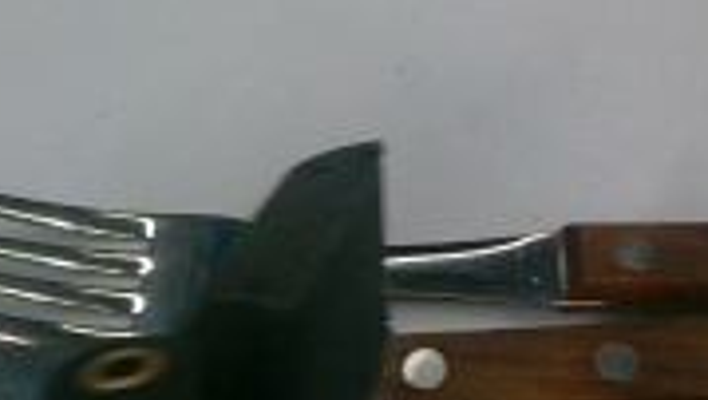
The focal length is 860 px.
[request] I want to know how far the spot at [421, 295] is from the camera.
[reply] 13.7 cm.
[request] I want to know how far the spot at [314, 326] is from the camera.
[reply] 7.5 cm.
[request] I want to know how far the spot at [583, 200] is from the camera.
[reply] 14.7 cm.
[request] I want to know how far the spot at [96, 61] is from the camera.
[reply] 16.8 cm.
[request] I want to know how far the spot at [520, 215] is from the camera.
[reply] 14.6 cm.
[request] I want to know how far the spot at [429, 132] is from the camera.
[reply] 15.6 cm.
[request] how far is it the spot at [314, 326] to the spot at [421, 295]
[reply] 6.3 cm.
